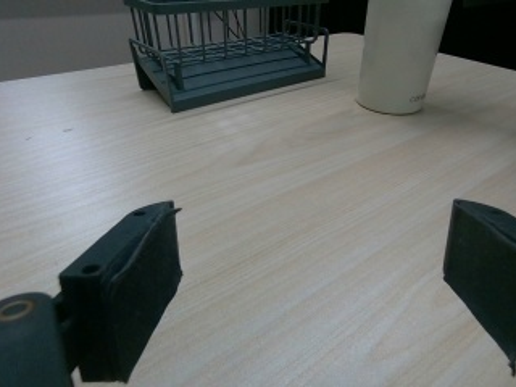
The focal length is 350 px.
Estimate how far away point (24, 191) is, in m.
0.251
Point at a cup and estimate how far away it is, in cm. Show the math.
Location: (405, 21)
Endpoints: (364, 50), (434, 59)
Size in the image = √((434 - 364)² + (59 - 50)²) = 71 px
True size ≈ 7.3 cm
Depth = focal length · true size / size in the image = 350 · 7.3 / 71 = 36.0 cm
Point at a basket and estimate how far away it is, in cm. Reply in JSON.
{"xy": [220, 50], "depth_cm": 46.7}
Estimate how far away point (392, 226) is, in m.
0.232
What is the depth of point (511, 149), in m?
0.331
